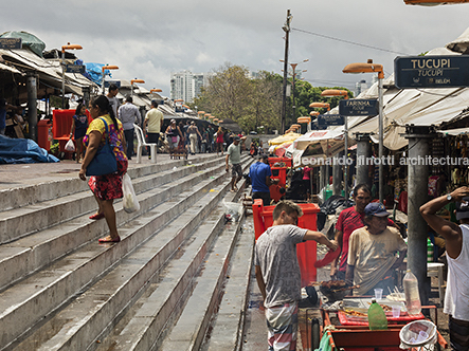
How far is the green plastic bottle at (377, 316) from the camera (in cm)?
372.1
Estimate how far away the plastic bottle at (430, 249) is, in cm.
747.9
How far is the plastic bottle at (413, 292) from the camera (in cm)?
417.2
